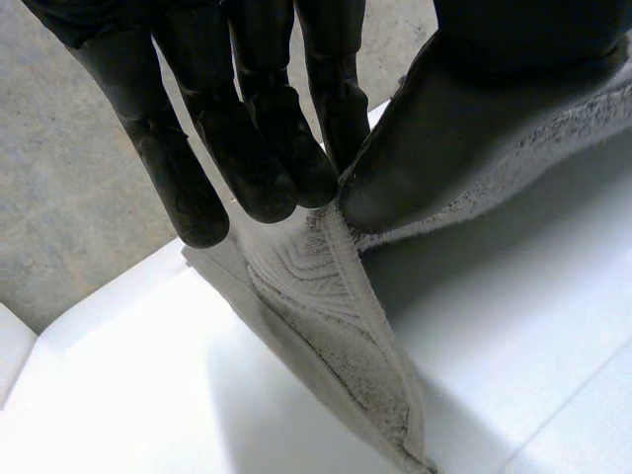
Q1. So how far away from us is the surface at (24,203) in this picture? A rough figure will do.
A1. 0.51 m.

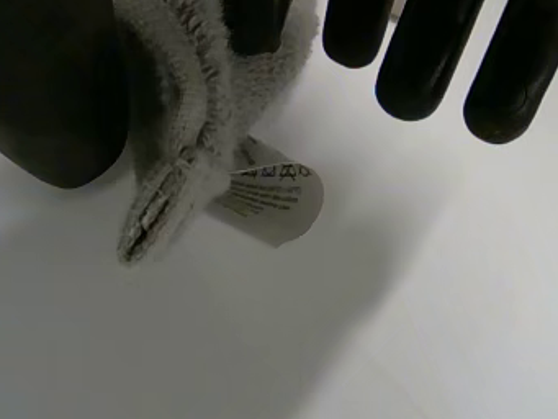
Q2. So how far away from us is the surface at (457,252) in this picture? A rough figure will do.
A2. 0.21 m.

